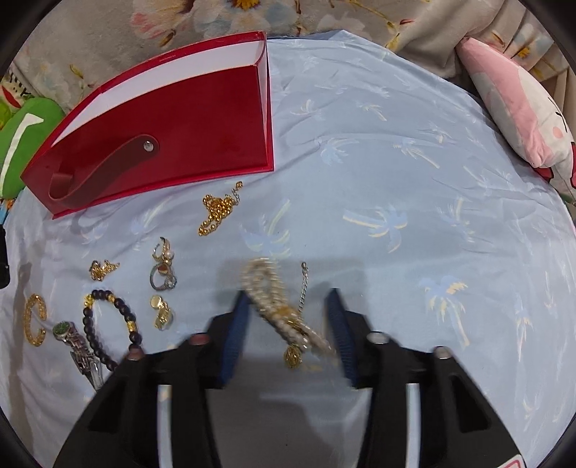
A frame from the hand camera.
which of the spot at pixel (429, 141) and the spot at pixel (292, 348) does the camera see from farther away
Ranking the spot at pixel (429, 141) and the spot at pixel (292, 348) by depth, the farther comes out as the spot at pixel (429, 141).
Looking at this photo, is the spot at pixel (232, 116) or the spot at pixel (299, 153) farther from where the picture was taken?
Of the spot at pixel (232, 116) and the spot at pixel (299, 153), the camera is farther from the spot at pixel (299, 153).
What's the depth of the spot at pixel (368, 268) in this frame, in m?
The distance between the lens and the spot at pixel (368, 268) is 0.136 m.
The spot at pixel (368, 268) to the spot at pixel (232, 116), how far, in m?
The real-world distance between the spot at pixel (368, 268) and the spot at pixel (232, 116) is approximately 0.140 m.
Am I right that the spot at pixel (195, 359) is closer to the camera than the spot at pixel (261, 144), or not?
Yep.
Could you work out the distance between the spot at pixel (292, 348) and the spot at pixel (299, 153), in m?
The spot at pixel (292, 348) and the spot at pixel (299, 153) are 0.160 m apart.
